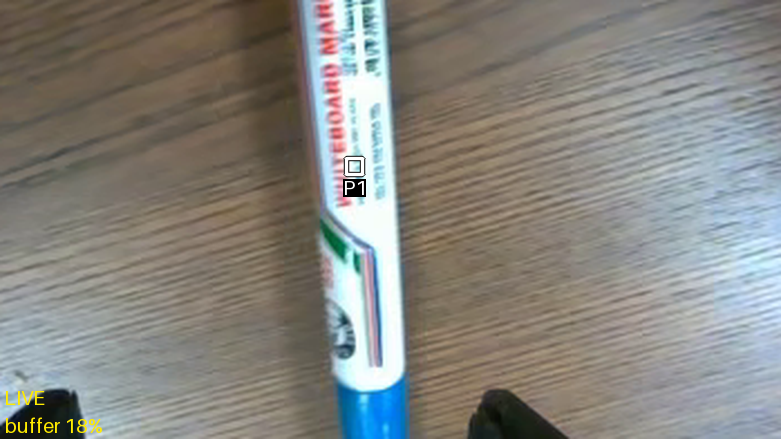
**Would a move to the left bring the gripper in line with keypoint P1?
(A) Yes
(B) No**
B

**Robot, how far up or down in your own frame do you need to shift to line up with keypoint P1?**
up 17 millimeters

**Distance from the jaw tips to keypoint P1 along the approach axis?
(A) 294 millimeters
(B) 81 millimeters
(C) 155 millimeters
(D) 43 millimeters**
D

